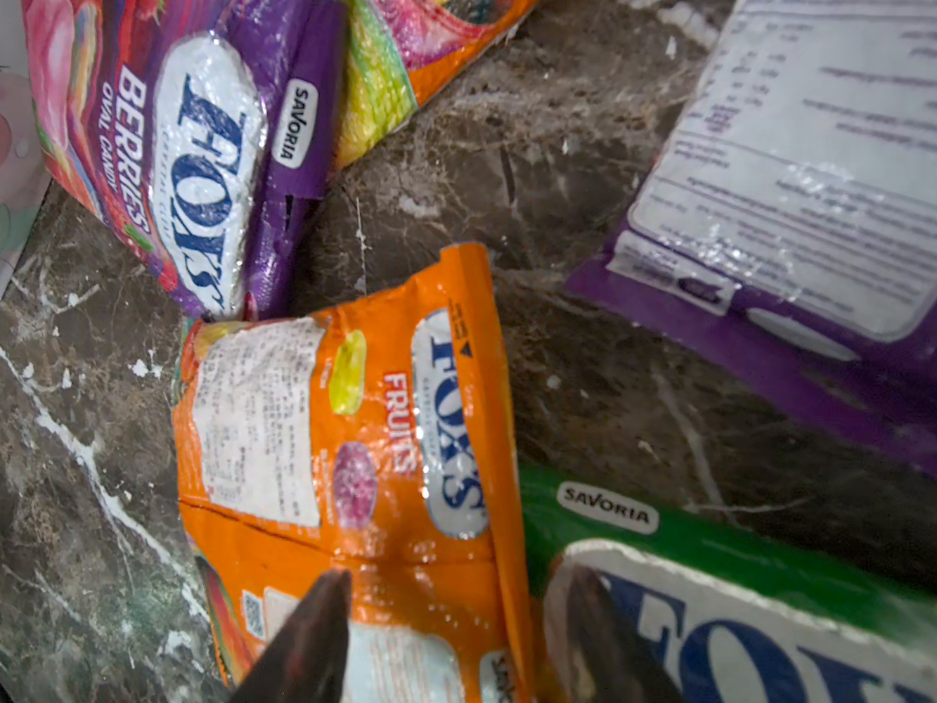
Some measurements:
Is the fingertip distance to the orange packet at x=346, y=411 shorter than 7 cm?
yes
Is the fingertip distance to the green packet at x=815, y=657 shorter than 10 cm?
yes
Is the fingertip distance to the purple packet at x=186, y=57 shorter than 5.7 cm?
no
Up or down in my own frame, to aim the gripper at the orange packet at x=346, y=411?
up
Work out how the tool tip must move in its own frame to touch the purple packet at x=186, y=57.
left 7.0 cm, then up 9.1 cm, then forward 8.2 cm
